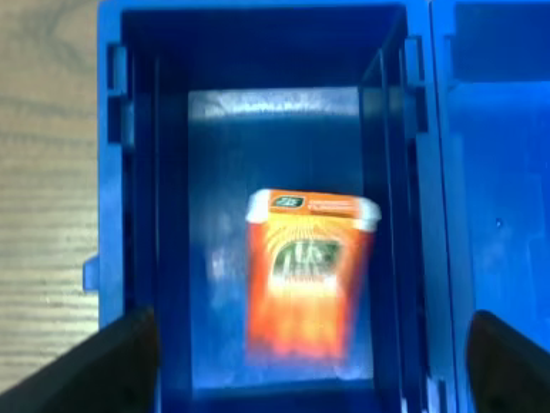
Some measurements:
Input: Given the gripper's current pointing direction, how far ahead of the fingertips is the orange candy box at 307,284?
Output: Roughly 57 millimetres.
